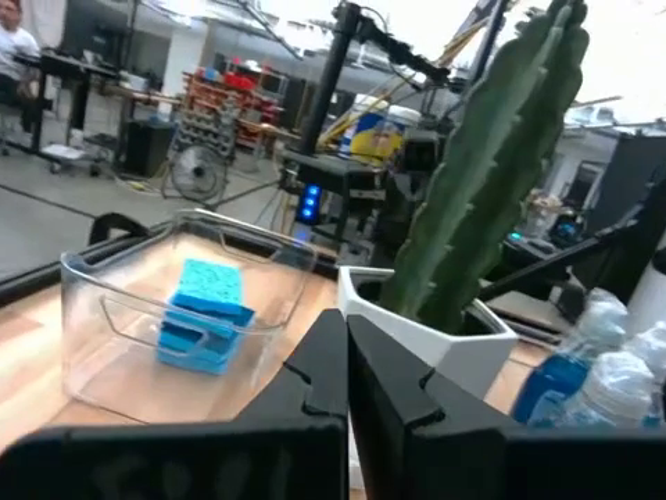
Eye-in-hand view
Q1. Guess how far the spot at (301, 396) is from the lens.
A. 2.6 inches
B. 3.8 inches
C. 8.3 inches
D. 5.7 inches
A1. A. 2.6 inches

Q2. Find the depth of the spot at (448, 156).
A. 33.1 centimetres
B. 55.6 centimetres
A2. A. 33.1 centimetres

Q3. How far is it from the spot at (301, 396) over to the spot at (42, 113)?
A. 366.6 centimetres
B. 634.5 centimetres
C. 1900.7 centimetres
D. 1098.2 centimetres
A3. A. 366.6 centimetres

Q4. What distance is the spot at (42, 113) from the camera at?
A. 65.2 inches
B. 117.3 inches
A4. B. 117.3 inches

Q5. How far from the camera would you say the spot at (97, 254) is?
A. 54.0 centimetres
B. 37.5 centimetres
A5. A. 54.0 centimetres

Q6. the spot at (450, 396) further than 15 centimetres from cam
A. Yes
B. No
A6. B. No

